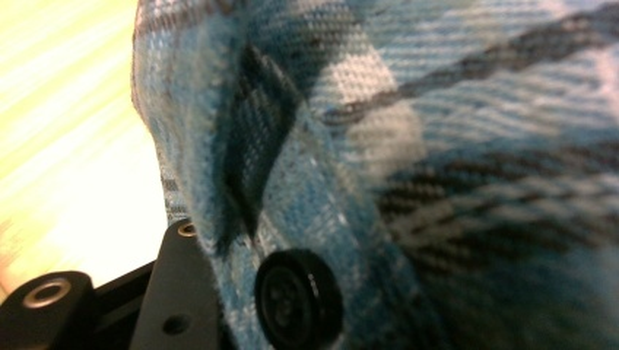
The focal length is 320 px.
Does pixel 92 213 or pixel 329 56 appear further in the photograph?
pixel 92 213

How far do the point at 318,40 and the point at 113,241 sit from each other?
8.20 inches

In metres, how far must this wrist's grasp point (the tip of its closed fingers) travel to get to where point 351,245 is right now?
0.063

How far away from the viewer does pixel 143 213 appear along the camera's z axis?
0.684ft

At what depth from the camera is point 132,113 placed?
0.757 feet

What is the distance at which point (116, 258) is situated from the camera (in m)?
0.199

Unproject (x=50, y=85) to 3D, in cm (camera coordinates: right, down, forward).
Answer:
(-19.4, -6.7, 23.5)

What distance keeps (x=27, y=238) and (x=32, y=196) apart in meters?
0.028

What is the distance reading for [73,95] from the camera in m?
0.233

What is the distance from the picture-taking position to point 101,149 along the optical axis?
0.221m

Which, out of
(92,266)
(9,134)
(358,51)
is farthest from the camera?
(9,134)

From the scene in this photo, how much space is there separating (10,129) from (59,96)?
0.037 metres

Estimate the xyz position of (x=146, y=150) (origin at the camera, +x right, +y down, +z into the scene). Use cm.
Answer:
(-11.5, -1.7, 22.3)

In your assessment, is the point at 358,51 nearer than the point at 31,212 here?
Yes

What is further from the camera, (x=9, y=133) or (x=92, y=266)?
(x=9, y=133)

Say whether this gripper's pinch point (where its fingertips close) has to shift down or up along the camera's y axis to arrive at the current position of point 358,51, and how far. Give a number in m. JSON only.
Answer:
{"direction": "up", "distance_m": 0.027}

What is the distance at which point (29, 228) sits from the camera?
0.202m

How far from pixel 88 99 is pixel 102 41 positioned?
5.3 centimetres

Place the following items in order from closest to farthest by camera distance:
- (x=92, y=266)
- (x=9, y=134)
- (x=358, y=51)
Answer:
(x=358, y=51) < (x=92, y=266) < (x=9, y=134)

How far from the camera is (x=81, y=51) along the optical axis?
0.804 feet

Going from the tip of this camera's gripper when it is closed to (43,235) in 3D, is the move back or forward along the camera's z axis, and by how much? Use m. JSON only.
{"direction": "forward", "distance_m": 0.087}

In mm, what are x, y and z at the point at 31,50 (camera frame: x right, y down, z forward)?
(-214, -96, 243)

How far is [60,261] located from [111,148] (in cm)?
7.9

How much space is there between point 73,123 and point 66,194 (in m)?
0.054

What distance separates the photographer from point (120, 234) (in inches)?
8.02

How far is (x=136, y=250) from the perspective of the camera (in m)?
0.201

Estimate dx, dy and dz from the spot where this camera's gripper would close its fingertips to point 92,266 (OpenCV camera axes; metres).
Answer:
(-0.145, 0.050, 0.083)
